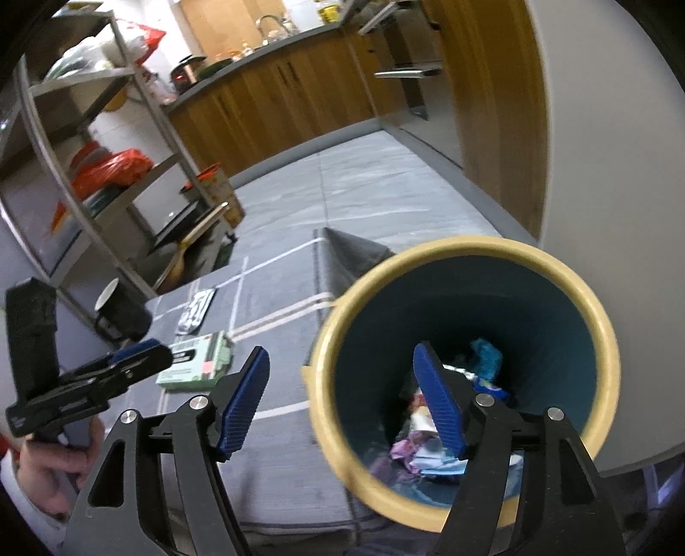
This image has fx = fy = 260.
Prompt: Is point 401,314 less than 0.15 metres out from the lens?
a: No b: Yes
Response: a

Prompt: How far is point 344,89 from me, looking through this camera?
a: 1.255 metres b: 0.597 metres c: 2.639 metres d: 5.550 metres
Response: a

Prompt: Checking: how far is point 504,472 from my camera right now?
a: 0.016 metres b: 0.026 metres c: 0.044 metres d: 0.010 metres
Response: c

